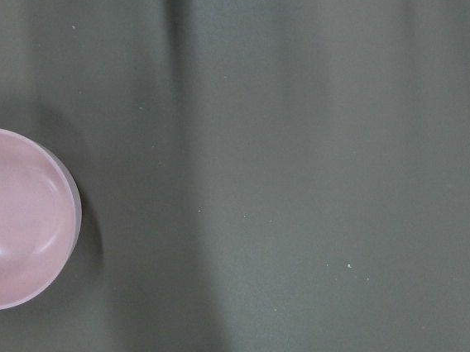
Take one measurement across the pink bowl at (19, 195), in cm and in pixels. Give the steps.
Actual size ≈ 12.5 cm
Edges: (20, 135), (20, 303)
Size in the image = 303 - 135 = 168 px
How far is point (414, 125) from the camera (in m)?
0.33
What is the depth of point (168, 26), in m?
0.33
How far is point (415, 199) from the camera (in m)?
0.33
